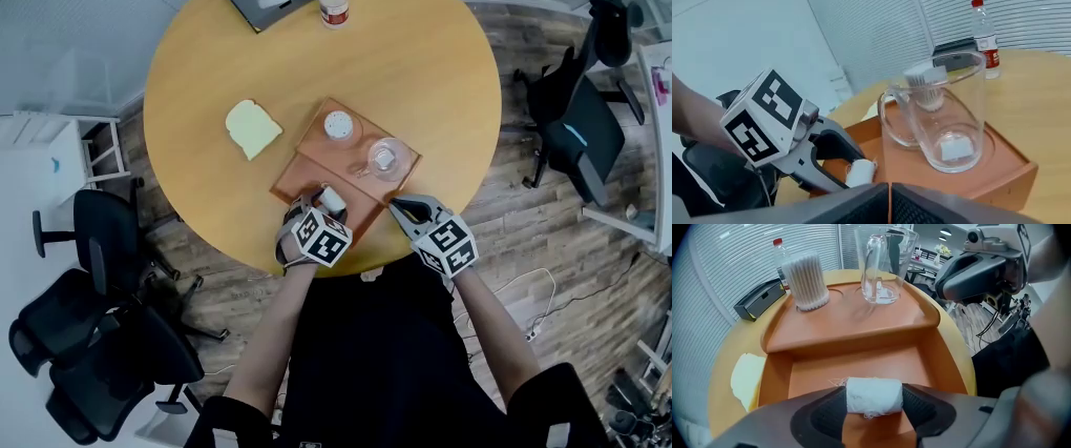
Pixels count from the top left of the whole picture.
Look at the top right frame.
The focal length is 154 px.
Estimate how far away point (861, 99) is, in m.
0.675
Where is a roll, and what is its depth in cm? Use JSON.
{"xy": [861, 172], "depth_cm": 23.1}
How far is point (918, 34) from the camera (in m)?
0.940
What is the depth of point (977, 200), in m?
0.104
